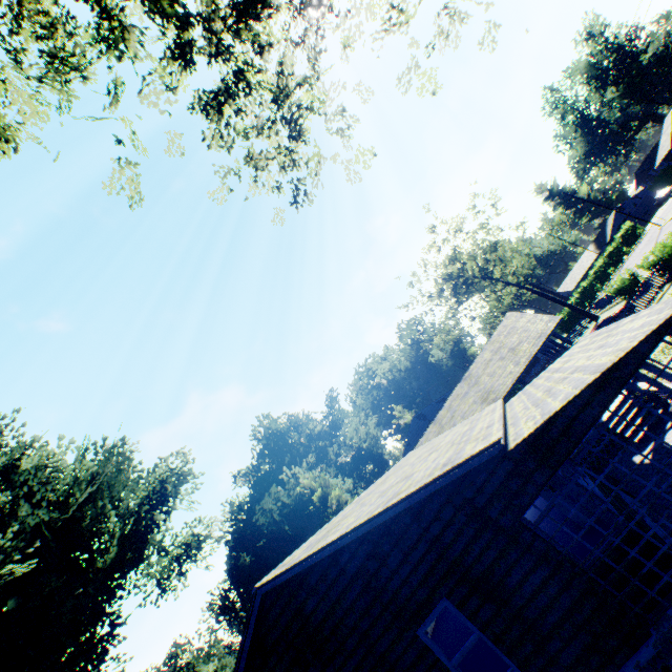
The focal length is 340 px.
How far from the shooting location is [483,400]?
1655cm

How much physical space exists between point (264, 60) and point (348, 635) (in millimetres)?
16567

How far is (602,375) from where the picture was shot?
18.3 ft

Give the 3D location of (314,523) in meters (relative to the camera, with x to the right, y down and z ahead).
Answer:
(-2.71, 23.62, 42.34)

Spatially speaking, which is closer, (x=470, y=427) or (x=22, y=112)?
(x=22, y=112)

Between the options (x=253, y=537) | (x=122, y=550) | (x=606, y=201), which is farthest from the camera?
(x=606, y=201)

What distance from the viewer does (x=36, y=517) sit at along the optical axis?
23766mm

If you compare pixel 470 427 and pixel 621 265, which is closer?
pixel 470 427

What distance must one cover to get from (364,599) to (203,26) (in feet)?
45.0

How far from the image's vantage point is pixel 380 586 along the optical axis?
734 cm

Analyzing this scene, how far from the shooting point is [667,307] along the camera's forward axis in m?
5.91

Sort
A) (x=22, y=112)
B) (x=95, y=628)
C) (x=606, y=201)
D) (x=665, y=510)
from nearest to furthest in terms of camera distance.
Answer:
1. (x=22, y=112)
2. (x=665, y=510)
3. (x=95, y=628)
4. (x=606, y=201)

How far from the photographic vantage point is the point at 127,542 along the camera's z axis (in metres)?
29.5

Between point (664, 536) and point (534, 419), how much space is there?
3.61 metres

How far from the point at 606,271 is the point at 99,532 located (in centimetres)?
7492

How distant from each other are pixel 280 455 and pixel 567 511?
46254 mm

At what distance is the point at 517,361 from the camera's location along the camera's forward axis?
51.3 feet

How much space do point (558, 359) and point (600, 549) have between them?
8.61 m

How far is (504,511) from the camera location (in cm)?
602

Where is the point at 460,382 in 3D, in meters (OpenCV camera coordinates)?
(7.76, 2.91, 20.95)

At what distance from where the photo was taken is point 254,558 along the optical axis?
128 ft

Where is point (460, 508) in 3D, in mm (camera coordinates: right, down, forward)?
(2516, 3492, 6793)

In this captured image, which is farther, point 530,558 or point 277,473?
point 277,473
